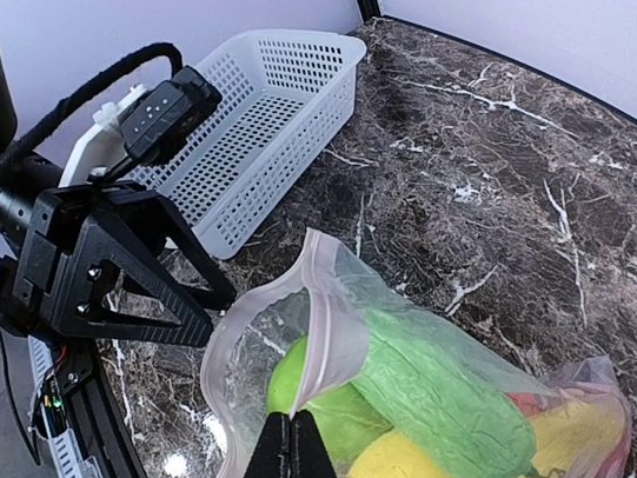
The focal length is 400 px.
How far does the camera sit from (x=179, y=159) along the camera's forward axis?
1.887ft

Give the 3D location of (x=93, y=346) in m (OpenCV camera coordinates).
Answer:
(-0.291, 0.144, 0.458)

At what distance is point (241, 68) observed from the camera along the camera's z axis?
23.72 inches

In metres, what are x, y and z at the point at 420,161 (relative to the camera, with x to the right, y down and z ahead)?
(0.123, -0.091, 0.466)

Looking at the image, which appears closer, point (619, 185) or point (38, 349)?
point (619, 185)

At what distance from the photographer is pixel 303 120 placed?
410 mm

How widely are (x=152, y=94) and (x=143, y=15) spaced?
46.0 centimetres

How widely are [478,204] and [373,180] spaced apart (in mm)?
127

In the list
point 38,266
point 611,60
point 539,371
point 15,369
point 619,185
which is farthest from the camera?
point 15,369

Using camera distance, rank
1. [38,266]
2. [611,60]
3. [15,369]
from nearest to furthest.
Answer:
[38,266] → [611,60] → [15,369]

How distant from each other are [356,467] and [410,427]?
1.36 inches

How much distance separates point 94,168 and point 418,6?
2.127 ft

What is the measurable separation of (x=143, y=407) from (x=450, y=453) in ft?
1.165

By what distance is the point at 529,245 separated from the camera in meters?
0.369

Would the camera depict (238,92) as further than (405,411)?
Yes

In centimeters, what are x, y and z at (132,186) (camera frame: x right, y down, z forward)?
(-11.3, -3.2, 22.7)

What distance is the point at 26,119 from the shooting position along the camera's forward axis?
0.477 m

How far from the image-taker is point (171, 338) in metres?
0.184

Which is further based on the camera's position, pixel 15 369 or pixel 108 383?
pixel 15 369

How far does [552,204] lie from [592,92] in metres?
0.227

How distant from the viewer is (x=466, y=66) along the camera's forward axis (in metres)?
0.536

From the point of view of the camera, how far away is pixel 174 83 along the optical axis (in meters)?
0.177

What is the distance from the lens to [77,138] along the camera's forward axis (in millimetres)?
548
